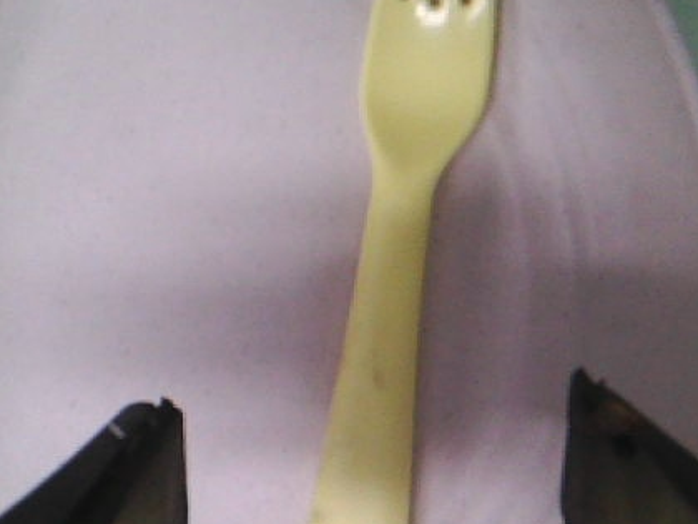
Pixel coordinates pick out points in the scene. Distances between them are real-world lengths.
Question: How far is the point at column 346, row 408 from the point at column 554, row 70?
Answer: approx. 8.1 cm

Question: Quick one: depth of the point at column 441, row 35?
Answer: approx. 16.2 cm

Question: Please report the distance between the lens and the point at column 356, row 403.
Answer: approx. 16.8 cm

